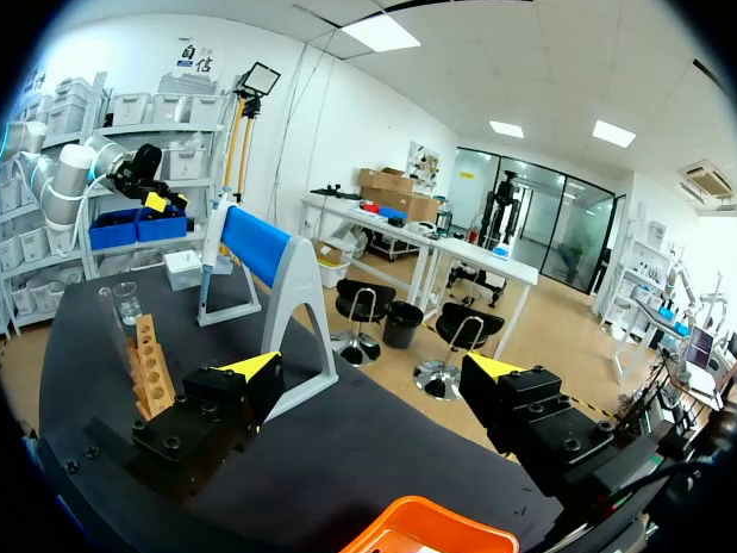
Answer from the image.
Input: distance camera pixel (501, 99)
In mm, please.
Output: approx. 2424 mm
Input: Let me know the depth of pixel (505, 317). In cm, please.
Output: approx. 245.3 cm
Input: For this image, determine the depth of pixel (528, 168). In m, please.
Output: approx. 4.367 m
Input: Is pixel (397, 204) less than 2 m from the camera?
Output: no
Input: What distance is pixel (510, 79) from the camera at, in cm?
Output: approx. 181.2 cm
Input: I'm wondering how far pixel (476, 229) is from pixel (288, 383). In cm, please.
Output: approx. 561.6 cm
